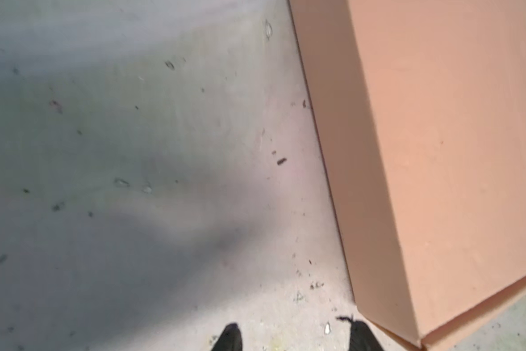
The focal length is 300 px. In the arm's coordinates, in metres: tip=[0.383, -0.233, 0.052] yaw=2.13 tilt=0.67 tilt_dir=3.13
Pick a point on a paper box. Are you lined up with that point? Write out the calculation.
Paper box: at (433, 128)
Where the gripper would land if lowered straight down: (253, 294)
Offset right in the picture ≈ 0.059 m
Offset up in the picture ≈ 0.064 m
Picture right, in the arm's axes = (cos(yaw), sin(yaw)) = (cos(2.13), sin(2.13)) = (-0.531, 0.848)
Picture up, in the arm's axes = (-sin(yaw), cos(yaw)) = (-0.848, -0.531)
Move = offset right × picture right + offset up × picture up = 0.059 × (-0.531, 0.848) + 0.064 × (-0.848, -0.531) = (-0.086, 0.016) m
New position = tip + move = (0.383, -0.233) + (-0.086, 0.016) = (0.297, -0.217) m
Length of the move = √((-0.086)² + 0.016²) = 0.087 m
Lined up (within 0.02 m)? 0.087 ≥ 0.02, so no
